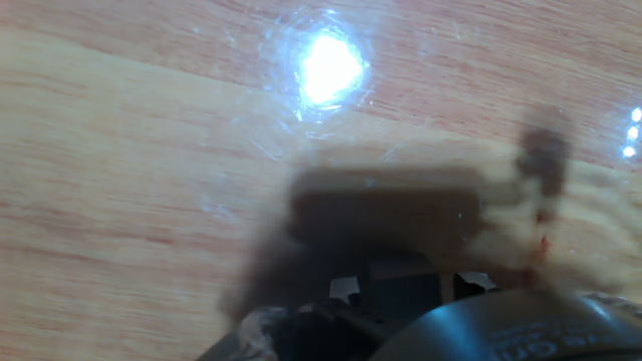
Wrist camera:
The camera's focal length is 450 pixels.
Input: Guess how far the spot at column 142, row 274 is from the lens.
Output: around 22.9 cm
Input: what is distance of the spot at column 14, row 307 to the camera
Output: around 22.9 cm
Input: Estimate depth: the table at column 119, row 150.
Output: around 22.1 cm
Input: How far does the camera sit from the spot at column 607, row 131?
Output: around 22.7 cm
